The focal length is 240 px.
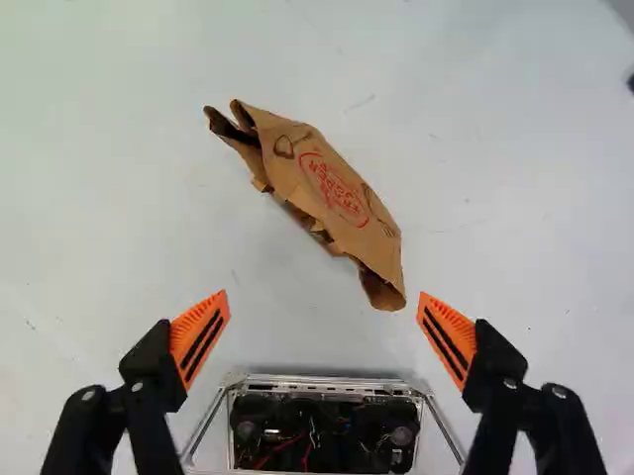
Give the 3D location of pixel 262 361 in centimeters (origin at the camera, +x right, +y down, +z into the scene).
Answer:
(-19.0, 34.1, 70.7)

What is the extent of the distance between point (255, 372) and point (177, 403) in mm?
674

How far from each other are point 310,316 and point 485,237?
21.33 inches

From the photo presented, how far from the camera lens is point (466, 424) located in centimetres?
74.2

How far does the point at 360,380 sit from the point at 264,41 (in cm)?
92.0

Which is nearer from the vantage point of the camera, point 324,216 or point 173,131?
point 324,216

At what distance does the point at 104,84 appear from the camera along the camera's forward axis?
1.951 ft

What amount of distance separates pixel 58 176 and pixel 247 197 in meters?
0.524

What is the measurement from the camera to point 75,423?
8.7 centimetres

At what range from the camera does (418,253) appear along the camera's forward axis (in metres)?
0.664

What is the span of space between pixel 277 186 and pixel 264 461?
0.667 metres

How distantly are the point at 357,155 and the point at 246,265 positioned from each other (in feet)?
1.399

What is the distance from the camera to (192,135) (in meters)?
0.615

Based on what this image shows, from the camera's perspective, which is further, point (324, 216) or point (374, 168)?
point (374, 168)

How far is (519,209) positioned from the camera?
646 mm

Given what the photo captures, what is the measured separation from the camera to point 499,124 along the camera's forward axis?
615 millimetres

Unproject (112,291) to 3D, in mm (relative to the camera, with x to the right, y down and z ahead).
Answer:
(-617, 127, 677)

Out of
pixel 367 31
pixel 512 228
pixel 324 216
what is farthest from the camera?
pixel 512 228

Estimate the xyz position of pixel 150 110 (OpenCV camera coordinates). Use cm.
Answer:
(-45.5, -35.6, 60.6)

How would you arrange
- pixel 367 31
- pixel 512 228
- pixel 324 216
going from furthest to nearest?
pixel 512 228, pixel 367 31, pixel 324 216

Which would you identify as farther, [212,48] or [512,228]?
[512,228]

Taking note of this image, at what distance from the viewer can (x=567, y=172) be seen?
0.632 m

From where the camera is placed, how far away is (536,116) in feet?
2.006
